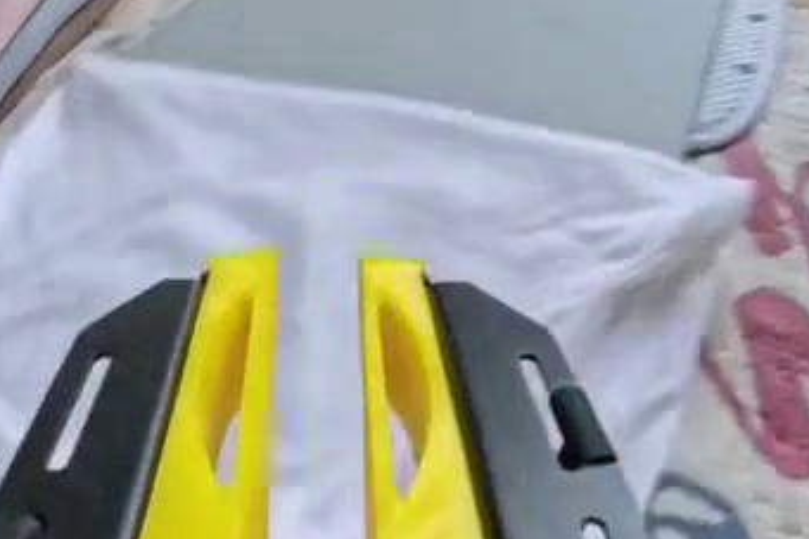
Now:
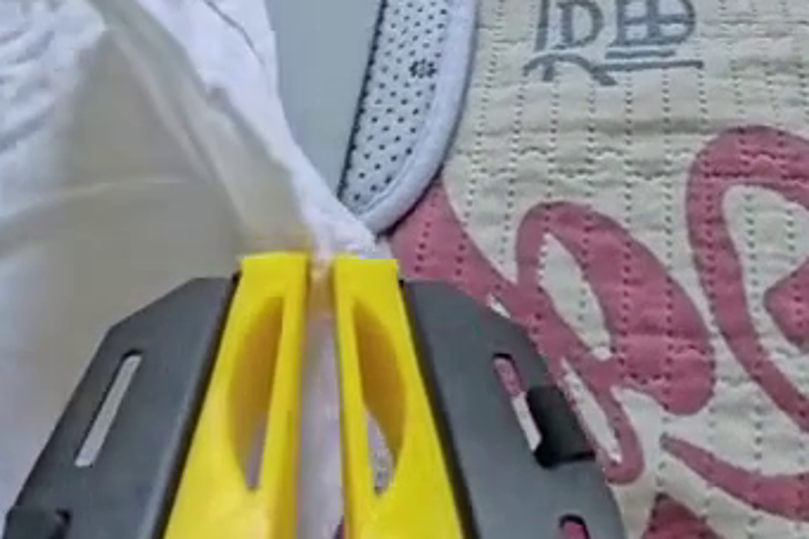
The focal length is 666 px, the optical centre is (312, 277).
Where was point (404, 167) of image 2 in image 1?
[731, 117]
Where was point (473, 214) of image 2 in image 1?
[769, 154]
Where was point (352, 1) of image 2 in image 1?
[701, 18]
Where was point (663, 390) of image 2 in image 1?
out of view
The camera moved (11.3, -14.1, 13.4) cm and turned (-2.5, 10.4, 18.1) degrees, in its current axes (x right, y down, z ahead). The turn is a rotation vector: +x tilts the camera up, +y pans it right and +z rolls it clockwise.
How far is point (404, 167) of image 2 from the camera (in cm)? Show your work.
Match in image 1: (731, 117)
Lens distortion: too large to triangulate
Depth ≈ 27.3 cm
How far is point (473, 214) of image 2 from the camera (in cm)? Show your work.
Match in image 1: (769, 154)
Lens distortion: too large to triangulate
Depth ≈ 25.8 cm
